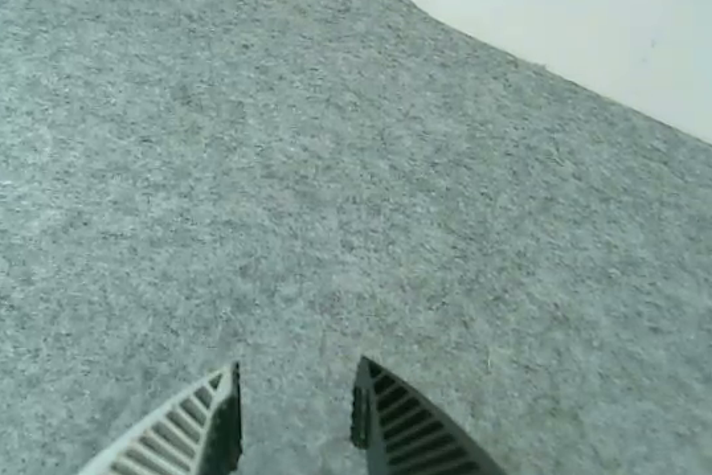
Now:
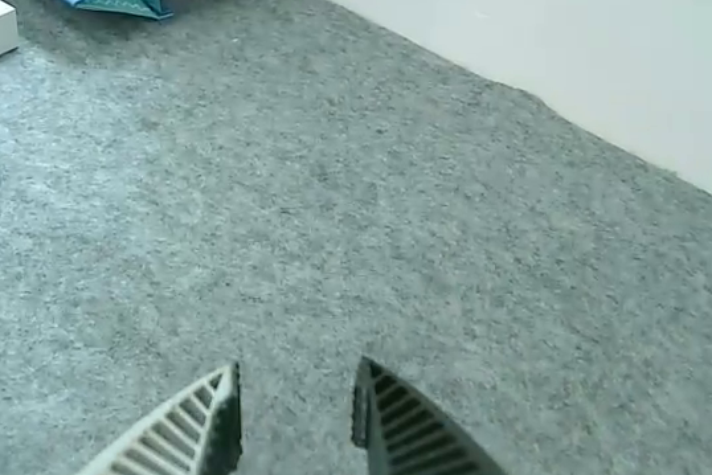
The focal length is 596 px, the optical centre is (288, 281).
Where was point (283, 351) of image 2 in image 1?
[151, 286]
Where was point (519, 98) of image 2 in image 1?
[389, 1]
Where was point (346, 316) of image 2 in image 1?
[216, 243]
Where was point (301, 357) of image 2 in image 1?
[170, 291]
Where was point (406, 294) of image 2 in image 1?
[280, 213]
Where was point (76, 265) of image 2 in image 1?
out of view
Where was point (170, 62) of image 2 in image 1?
out of view
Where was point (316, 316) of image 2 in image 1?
[186, 246]
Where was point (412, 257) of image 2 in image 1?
[284, 174]
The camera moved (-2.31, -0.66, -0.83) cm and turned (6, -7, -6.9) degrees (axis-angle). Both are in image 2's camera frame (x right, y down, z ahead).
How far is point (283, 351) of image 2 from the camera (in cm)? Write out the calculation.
In image 1: (151, 286)
Lens distortion: small
With the camera's turn undone = (151, 286) rotated by (-6, 7, 6.9) degrees = (222, 336)
Parallax in x = 222 - 283 = -61 px
Pixels from centre = 222 - 288 = -66 px
Depth = (focal length * move right - pixels from centre * move ahead) / parallax = (596 * (-2.31) - (-66) * (-0.83)) / (-61) = (-1376.76 - 54.78) / (-61) = -1431.54 / (-61) = 23.5 cm
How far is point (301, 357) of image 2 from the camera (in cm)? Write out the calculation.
In image 1: (170, 291)
Lens distortion: small
With the camera's turn undone = (170, 291) rotated by (-6, 7, 6.9) degrees = (240, 343)
Parallax in x = 240 - 301 = -61 px
Pixels from centre = 240 - 288 = -48 px
Depth = (focal length * move right - pixels from centre * move ahead) / parallax = (596 * (-2.31) - (-48) * (-0.83)) / (-61) = (-1376.76 - 39.84) / (-61) = -1416.6 / (-61) = 23.2 cm
